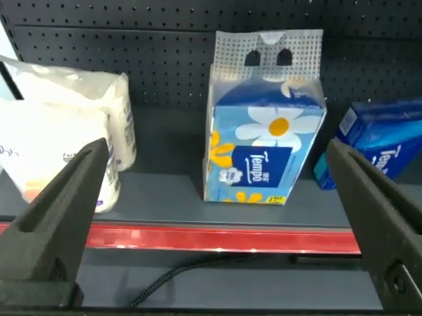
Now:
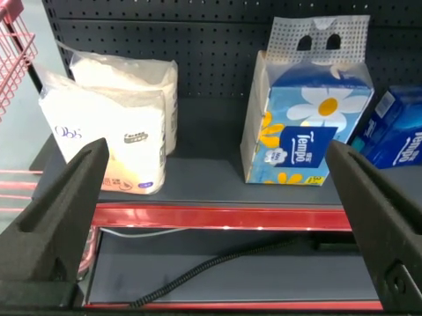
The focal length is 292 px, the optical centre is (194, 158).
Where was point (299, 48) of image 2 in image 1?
[247, 64]
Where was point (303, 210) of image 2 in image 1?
[262, 231]
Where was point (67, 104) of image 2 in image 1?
[1, 121]
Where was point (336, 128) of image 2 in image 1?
[290, 149]
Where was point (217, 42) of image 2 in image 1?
[176, 51]
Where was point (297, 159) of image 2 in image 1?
[254, 179]
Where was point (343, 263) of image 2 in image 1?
[320, 278]
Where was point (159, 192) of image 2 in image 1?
[112, 210]
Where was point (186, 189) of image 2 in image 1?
[140, 207]
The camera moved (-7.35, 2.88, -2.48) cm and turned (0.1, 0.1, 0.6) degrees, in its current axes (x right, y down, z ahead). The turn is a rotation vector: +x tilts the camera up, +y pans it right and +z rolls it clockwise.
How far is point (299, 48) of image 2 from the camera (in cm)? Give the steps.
In image 1: (247, 64)
Lens distortion: small
With the camera's turn undone = (247, 64) rotated by (-0.1, -0.1, -0.6) degrees = (245, 64)
Shift in x = 245 - 299 = -54 px
Pixels from centre = 245 - 194 = 51 px
Depth = (focal length × move right - pixels from centre × move ahead) / shift = (292 × (-7.35) - 51 × (-2.48)) / (-54) = (-2146.2 - (-126.48)) / (-54) = -2019.72 / (-54) = 37.4 cm
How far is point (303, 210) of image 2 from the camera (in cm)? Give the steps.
In image 1: (262, 231)
Lens distortion: small
With the camera's turn undone = (262, 231) rotated by (-0.1, -0.1, -0.6) degrees = (262, 231)
Shift in x = 262 - 303 = -41 px
Pixels from centre = 262 - 194 = 68 px
Depth = (focal length × move right - pixels from centre × move ahead) / shift = (292 × (-7.35) - 68 × (-2.48)) / (-41) = (-2146.2 - (-168.64)) / (-41) = -1977.56 / (-41) = 48.2 cm
